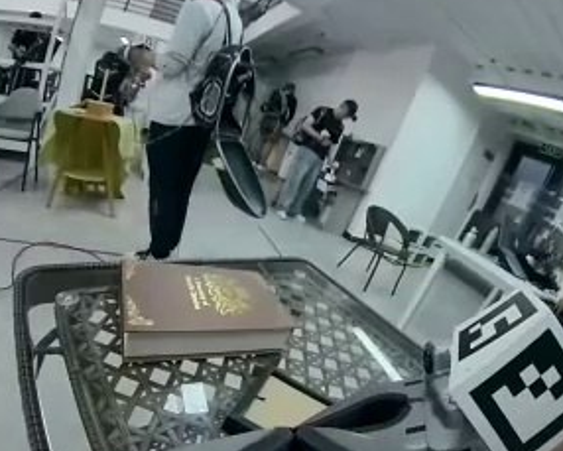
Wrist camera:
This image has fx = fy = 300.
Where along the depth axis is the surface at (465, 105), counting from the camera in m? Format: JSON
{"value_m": 3.70}
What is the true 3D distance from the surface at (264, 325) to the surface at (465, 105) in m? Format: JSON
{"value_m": 4.58}
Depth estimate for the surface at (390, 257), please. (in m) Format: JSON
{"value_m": 2.99}
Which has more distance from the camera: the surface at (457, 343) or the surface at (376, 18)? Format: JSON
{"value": "surface at (376, 18)"}
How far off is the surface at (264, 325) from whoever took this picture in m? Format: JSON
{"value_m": 0.36}
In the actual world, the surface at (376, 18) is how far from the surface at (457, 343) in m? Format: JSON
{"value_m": 4.30}
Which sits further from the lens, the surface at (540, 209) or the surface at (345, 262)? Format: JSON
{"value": "surface at (540, 209)"}
